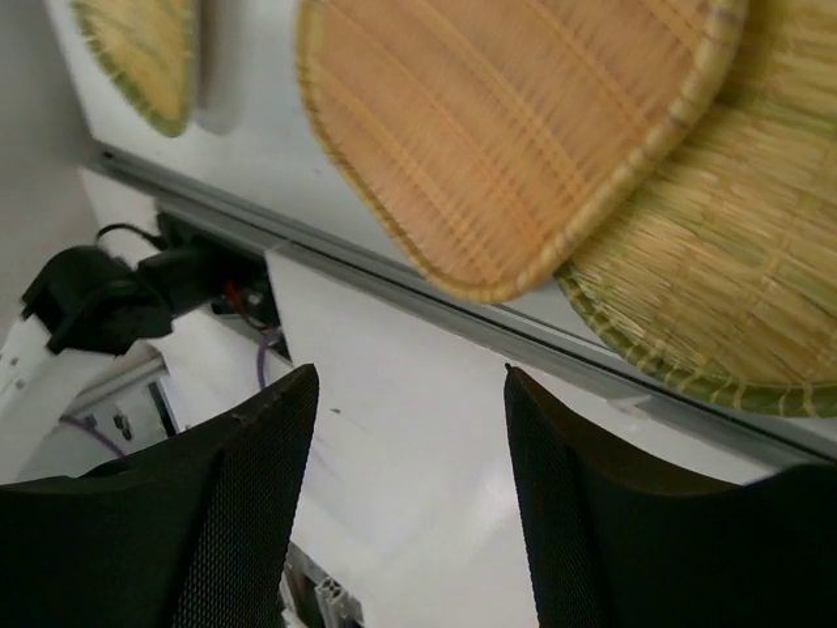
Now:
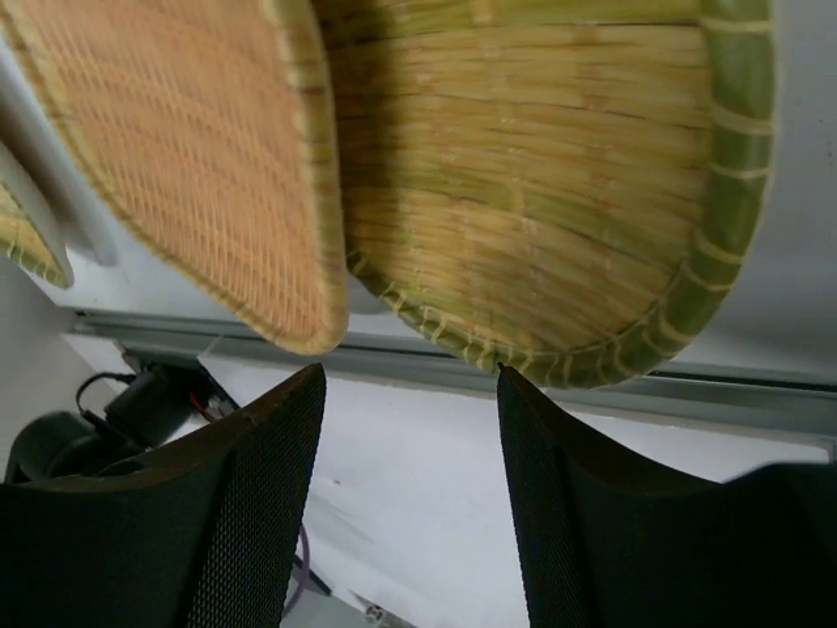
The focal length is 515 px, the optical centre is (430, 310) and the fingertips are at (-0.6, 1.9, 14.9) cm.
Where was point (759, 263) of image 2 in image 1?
out of view
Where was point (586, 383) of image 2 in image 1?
[758, 410]
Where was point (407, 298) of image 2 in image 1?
[585, 290]
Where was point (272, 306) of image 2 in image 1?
[439, 246]
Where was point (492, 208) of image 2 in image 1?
[735, 259]
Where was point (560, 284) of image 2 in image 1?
[769, 333]
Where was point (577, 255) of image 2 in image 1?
[805, 320]
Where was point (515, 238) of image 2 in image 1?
[744, 288]
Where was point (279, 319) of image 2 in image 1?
[440, 259]
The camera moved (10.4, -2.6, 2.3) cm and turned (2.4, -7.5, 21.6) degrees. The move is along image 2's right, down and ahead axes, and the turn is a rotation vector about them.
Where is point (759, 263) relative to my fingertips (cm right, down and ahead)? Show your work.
Match in image 1: out of view, so can't triangulate
Estimated depth ≈ 13.5 cm
Right of the camera = (x - centre x) · depth / focal length = (759 - 430) · 13.5 / 515 = 8.6 cm
Down from the camera = (y - centre y) · depth / focal length = (263 - 310) · 13.5 / 515 = -1.2 cm
Offset = (right, down, depth) - fingertips = (8.6, -1.2, 13.5) - (-0.6, 1.9, 14.9) = (9.2, -3.1, -1.4) cm
If I closed now, would that point be between the fingertips? no
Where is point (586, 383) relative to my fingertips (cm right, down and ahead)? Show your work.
Match in image 1: (758, 410)
Lens distortion: small
With the camera's turn undone = (758, 410) rotated by (-2.4, 7.5, -21.6) degrees = (883, 288)
Disparity in x = 883 - 586 = 297 px
Pixels from centre = 883 - 430 = 453 px
Depth = (focal length · move right - pixels from centre · move ahead) / disparity = (515 · 10.4 - 453 · 2.3) / 297 = (5356 - 1041.9) / 297 = 4314.1 / 297 = 14.5 cm
Right of the camera = (x - centre x) · depth / focal length = (586 - 430) · 14.5 / 515 = 4.4 cm
Down from the camera = (y - centre y) · depth / focal length = (383 - 310) · 14.5 / 515 = 2.1 cm
Offset = (right, down, depth) - fingertips = (4.4, 2.1, 14.5) - (-0.6, 1.9, 14.9) = (5.0, 0.2, -0.4) cm
If I closed now, would that point be between the fingertips? no
